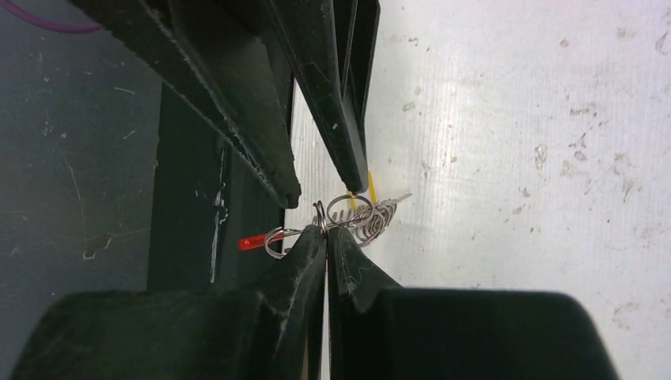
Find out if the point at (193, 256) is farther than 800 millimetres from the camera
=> nope
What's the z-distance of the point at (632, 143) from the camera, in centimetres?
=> approximately 29.0 centimetres
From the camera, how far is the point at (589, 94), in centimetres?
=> approximately 29.5 centimetres
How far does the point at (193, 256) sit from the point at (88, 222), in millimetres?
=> approximately 122 millimetres
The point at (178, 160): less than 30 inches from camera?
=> yep
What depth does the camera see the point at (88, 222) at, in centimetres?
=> approximately 35.4 centimetres
